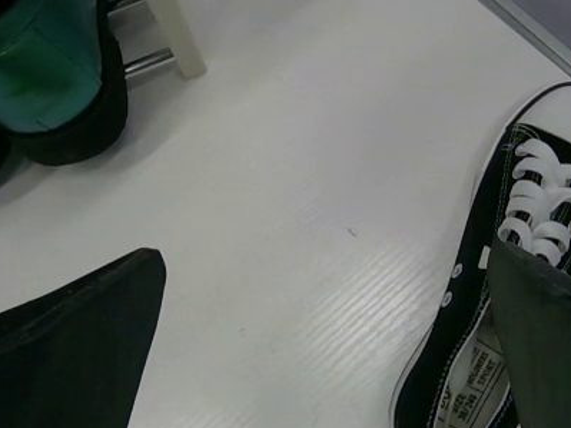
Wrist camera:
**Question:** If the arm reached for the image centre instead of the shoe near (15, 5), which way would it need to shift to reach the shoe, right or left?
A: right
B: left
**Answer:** B

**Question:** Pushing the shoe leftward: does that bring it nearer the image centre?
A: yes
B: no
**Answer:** B

